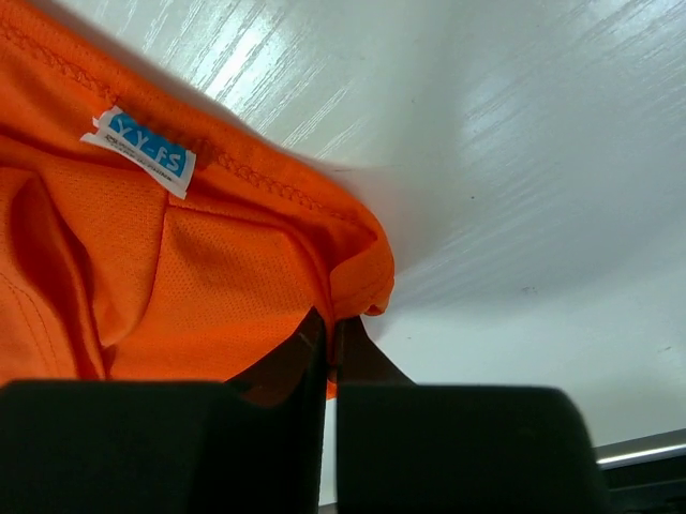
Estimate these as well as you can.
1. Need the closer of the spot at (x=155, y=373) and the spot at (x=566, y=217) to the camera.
the spot at (x=566, y=217)
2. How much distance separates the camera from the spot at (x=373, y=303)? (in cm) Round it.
14 cm
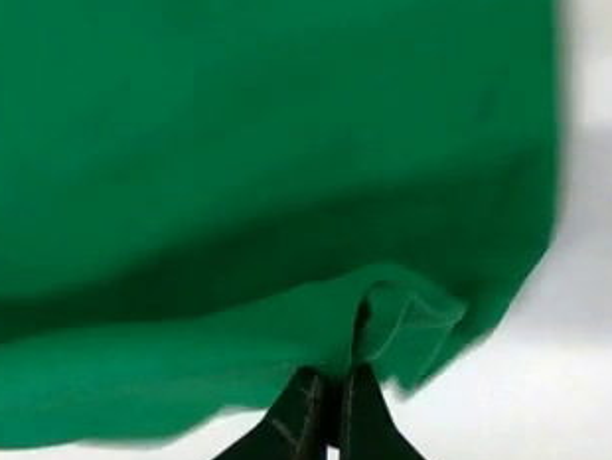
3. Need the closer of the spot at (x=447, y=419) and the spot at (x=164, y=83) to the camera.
the spot at (x=164, y=83)
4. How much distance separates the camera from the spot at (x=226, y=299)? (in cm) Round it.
25 cm
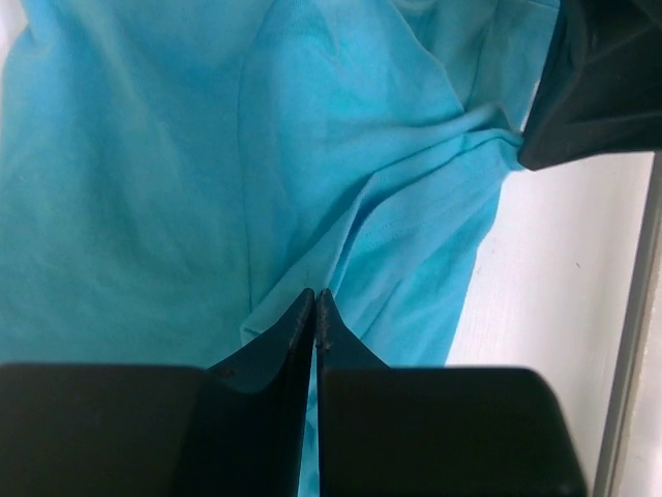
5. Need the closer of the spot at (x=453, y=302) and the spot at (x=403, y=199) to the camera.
the spot at (x=403, y=199)
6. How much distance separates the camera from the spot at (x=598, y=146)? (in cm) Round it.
16 cm
